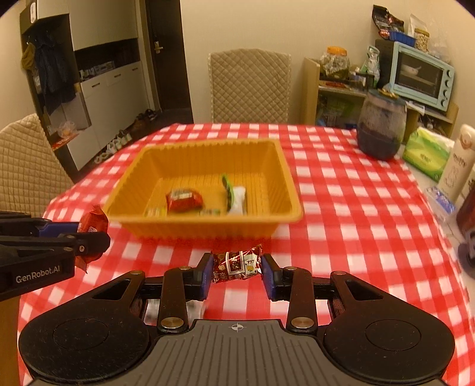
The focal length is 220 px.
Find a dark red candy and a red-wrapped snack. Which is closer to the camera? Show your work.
Dark red candy: pixel (237, 264), depth ≈ 13.9 cm
Red-wrapped snack: pixel (184, 201), depth ≈ 34.4 cm
Comparison: 13.9 < 34.4
Closer: dark red candy
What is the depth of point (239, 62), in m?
0.980
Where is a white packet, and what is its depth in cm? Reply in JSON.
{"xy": [239, 199], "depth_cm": 36.2}
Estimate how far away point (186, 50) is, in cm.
113.7
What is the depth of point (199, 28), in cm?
103.1
